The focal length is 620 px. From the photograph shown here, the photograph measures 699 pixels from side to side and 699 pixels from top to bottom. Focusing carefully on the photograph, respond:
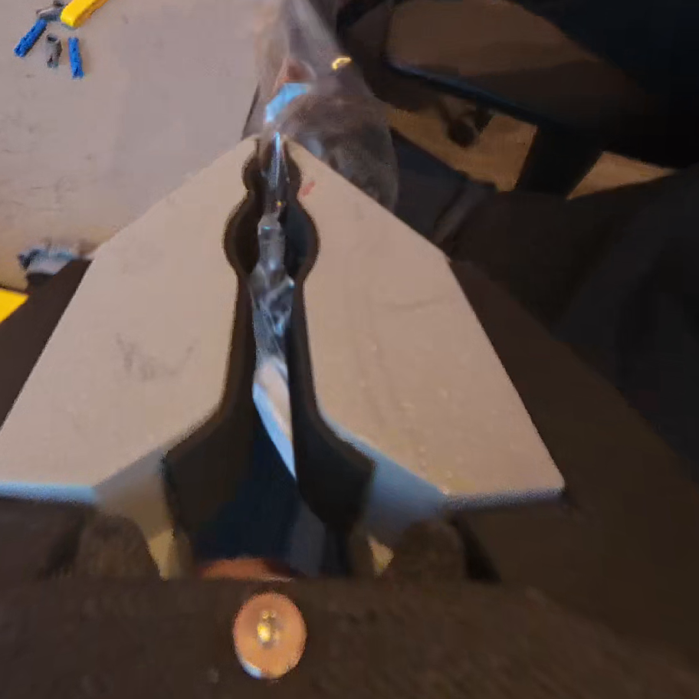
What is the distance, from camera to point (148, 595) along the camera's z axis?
0.187 ft

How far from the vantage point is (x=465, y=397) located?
0.262 ft

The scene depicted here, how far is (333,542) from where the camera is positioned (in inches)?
10.58

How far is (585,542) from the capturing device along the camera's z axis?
0.07 metres

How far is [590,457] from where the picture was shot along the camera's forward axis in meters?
0.08

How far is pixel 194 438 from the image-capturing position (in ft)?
0.24

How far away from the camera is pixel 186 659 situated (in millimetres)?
54

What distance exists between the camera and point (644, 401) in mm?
227

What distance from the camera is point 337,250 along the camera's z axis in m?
0.10
